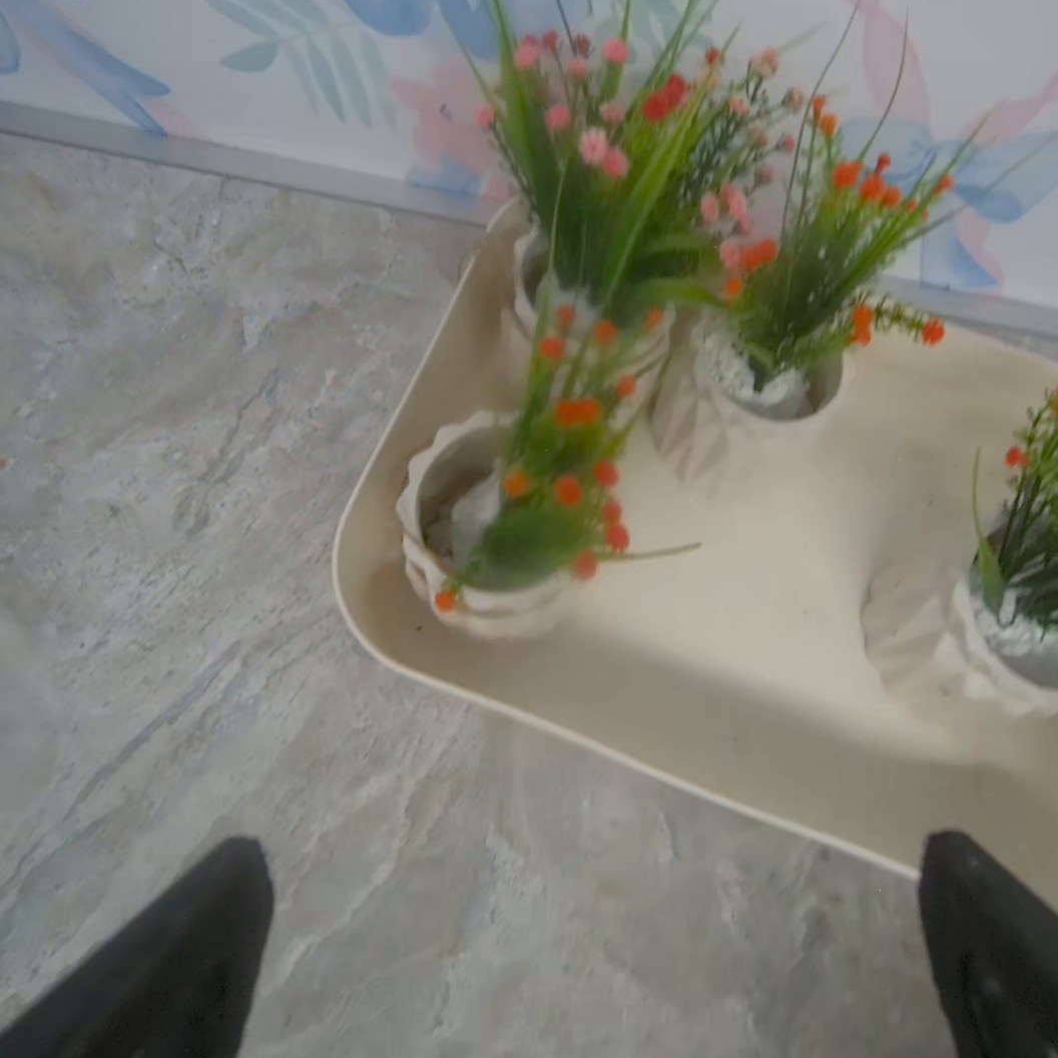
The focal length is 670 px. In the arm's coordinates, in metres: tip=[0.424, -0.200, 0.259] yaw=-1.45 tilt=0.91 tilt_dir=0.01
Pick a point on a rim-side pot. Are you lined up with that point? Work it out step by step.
Rim-side pot: at (480, 545)
Spot straight below the gripper: (521, 825)
Error right in the image ~ -0.025 m
Error up in the image ~ 0.099 m
Image right, in the arm's axes = (cos(yaw), sin(yaw)) = (cos(-1.45), sin(-1.45)) = (0.121, -0.993)
Image up, in the arm's axes = (-sin(yaw), cos(yaw)) = (0.993, 0.121)
Move = error right * image right + error up * image up = -0.025 * (0.121, -0.993) + 0.099 * (0.993, 0.121) = (0.095, 0.037) m
Target = tip + move = (0.424, -0.200) + (0.095, 0.037) = (0.519, -0.163) m
Length of the move = sqrt(0.095**2 + 0.037**2) = 0.102 m
Lined up (within 0.02 m)? 0.102 >= 0.02, so no
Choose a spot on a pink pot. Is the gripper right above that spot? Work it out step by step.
Pink pot: at (532, 276)
Spot straight below the gripper: (521, 825)
Error right in the image ~ -0.009 m
Error up in the image ~ 0.233 m
Image right, in the arm's axes = (cos(yaw), sin(yaw)) = (cos(-1.45), sin(-1.45)) = (0.121, -0.993)
Image up, in the arm's axes = (-sin(yaw), cos(yaw)) = (0.993, 0.121)
Move = error right * image right + error up * image up = -0.009 * (0.121, -0.993) + 0.233 * (0.993, 0.121) = (0.230, 0.037) m
Target = tip + move = (0.424, -0.200) + (0.230, 0.037) = (0.654, -0.163) m
Length of the move = sqrt(0.230**2 + 0.037**2) = 0.233 m
Lined up (within 0.02 m)? 0.233 >= 0.02, so no
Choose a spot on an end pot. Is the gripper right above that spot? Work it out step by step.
End pot: at (1020, 665)
Spot straight below the gripper: (521, 825)
Error right in the image ~ 0.222 m
Error up in the image ~ 0.062 m
Image right, in the arm's axes = (cos(yaw), sin(yaw)) = (cos(-1.45), sin(-1.45)) = (0.121, -0.993)
Image up, in the arm's axes = (-sin(yaw), cos(yaw)) = (0.993, 0.121)
Move = error right * image right + error up * image up = 0.222 * (0.121, -0.993) + 0.062 * (0.993, 0.121) = (0.088, -0.213) m
Target = tip + move = (0.424, -0.200) + (0.088, -0.213) = (0.512, -0.413) m
Length of the move = sqrt(0.088**2 + (-0.213)**2) = 0.230 m
Lined up (within 0.02 m)? 0.230 >= 0.02, so no
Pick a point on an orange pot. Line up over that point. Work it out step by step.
Orange pot: at (765, 394)
Spot straight below the gripper: (521, 825)
Error right in the image ~ 0.109 m
Error up in the image ~ 0.181 m
Image right, in the arm's axes = (cos(yaw), sin(yaw)) = (cos(-1.45), sin(-1.45)) = (0.121, -0.993)
Image up, in the arm's axes = (-sin(yaw), cos(yaw)) = (0.993, 0.121)
Move = error right * image right + error up * image up = 0.109 * (0.121, -0.993) + 0.181 * (0.993, 0.121) = (0.193, -0.086) m
Target = tip + move = (0.424, -0.200) + (0.193, -0.086) = (0.617, -0.286) m
Length of the move = sqrt(0.193**2 + (-0.086)**2) = 0.211 m
Lined up before moving (within 0.02 m)? 0.211 >= 0.02, so no
